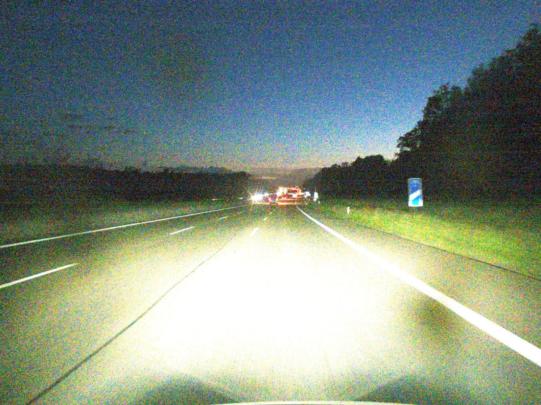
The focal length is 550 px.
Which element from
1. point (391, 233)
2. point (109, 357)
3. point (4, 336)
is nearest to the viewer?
point (109, 357)

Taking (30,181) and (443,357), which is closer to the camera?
(443,357)

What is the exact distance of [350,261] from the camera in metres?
13.9

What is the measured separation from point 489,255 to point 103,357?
12.3 metres

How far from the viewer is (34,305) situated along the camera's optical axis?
793 centimetres

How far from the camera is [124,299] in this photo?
329 inches

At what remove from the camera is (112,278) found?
10629 mm

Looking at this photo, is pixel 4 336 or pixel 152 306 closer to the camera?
pixel 4 336

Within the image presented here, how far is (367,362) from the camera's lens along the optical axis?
518cm

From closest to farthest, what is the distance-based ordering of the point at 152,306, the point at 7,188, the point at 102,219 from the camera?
1. the point at 152,306
2. the point at 102,219
3. the point at 7,188

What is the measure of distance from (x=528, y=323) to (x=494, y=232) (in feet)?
37.8

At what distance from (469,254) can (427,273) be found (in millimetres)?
5239

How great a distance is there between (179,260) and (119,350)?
26.8ft

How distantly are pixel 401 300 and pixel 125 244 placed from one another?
11.8 metres

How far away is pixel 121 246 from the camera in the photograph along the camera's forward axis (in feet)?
56.6

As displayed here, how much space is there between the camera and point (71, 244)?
59.8 feet

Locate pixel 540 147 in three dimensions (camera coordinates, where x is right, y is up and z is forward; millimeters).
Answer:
(17651, 3395, 34943)

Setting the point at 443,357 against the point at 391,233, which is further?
the point at 391,233

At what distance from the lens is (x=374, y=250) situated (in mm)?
16895

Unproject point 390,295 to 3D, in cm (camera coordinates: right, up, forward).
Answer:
(200, -148, 906)

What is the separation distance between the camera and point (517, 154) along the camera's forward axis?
108 feet

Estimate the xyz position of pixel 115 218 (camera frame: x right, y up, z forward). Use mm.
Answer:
(-8964, -864, 32080)

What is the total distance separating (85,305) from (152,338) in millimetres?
2304
